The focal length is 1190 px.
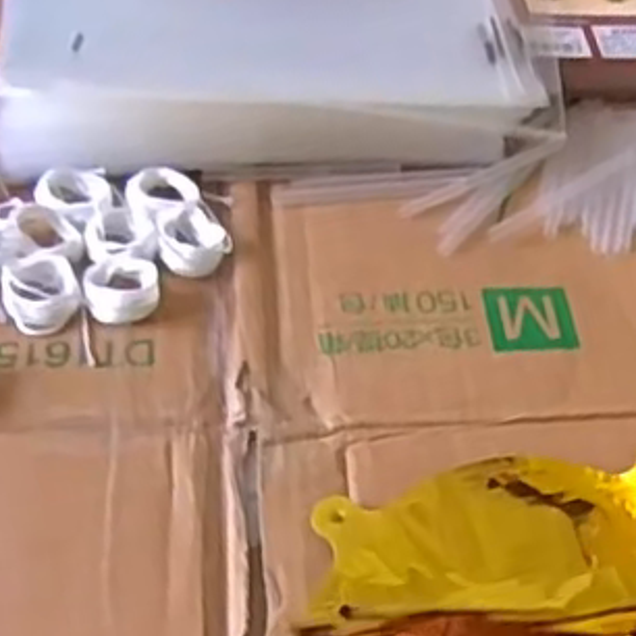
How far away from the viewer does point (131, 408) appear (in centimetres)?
42.4

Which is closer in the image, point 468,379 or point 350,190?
point 468,379

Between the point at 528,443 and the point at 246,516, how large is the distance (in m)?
0.10

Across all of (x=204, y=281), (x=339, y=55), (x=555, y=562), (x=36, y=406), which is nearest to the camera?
(x=555, y=562)

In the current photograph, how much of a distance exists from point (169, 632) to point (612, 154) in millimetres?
283

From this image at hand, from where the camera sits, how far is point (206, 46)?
52.0 cm

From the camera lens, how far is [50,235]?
474mm

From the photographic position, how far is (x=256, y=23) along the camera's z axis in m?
0.54

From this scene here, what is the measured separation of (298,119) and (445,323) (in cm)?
11.2

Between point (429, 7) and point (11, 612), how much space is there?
1.069 ft

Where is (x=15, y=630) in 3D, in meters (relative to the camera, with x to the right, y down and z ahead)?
(-0.092, 0.095, 0.367)

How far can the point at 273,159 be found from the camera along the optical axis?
509mm

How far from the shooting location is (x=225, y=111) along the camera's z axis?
500 mm

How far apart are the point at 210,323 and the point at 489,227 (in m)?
0.12

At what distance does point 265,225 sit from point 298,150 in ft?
0.13

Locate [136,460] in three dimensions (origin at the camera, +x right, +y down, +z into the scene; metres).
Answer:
(-0.061, 0.048, 0.408)

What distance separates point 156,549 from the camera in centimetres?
38.6

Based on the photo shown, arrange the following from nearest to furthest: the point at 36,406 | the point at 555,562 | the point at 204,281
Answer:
the point at 555,562 < the point at 36,406 < the point at 204,281

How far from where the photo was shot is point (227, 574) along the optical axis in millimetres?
380

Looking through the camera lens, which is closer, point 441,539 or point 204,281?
point 441,539

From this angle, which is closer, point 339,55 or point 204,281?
point 204,281

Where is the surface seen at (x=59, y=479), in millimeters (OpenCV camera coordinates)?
(-85, 54, 404)

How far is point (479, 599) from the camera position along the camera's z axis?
0.37 meters
